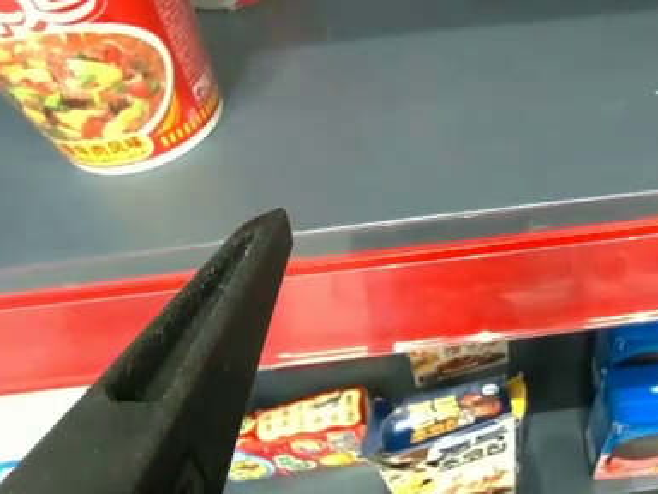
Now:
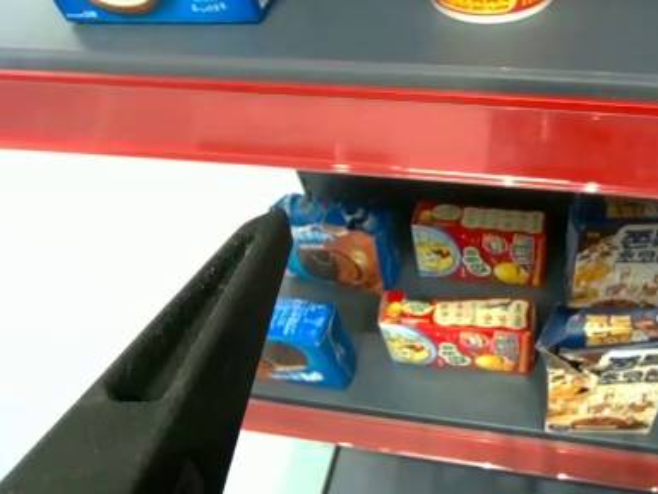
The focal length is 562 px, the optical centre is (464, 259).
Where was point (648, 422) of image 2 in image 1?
[510, 486]
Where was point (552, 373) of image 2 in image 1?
[387, 474]
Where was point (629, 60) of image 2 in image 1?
[288, 205]
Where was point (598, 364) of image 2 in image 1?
[428, 458]
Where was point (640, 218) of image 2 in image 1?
hidden
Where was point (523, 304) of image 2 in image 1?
[354, 394]
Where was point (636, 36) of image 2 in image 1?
[303, 166]
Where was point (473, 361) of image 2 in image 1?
[318, 462]
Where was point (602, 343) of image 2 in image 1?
[427, 436]
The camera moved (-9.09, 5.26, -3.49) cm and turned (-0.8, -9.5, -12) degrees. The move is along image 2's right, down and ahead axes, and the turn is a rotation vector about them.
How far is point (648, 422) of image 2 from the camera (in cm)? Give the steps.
Same point in image 1: (510, 486)
Lens distortion: small
With the camera's turn undone = (510, 486) rotated by (0.8, 9.5, 12) degrees = (556, 496)
Parallax in x = 556 − 648 = -92 px
Pixels from centre = 556 − 464 = 92 px
Depth = (focal length × move right − pixels from centre × move ahead) ÷ parallax = (562 × (-9.09) − 92 × (-3.49)) ÷ (-92) = (-5108.58 − (-321.08)) ÷ (-92) = -4787.5 ÷ (-92) = 52.0 cm
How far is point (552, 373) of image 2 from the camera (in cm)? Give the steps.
Same point in image 1: (387, 474)
Lens distortion: small
With the camera's turn undone = (387, 474) rotated by (0.8, 9.5, 12) degrees = (439, 451)
Parallax in x = 439 − 552 = -113 px
Pixels from centre = 439 − 464 = -25 px
Depth = (focal length × move right − pixels from centre × move ahead) ÷ parallax = (562 × (-9.09) − (-25) × (-3.49)) ÷ (-113) = (-5108.58 − 87.25) ÷ (-113) = -5195.83 ÷ (-113) = 46.0 cm
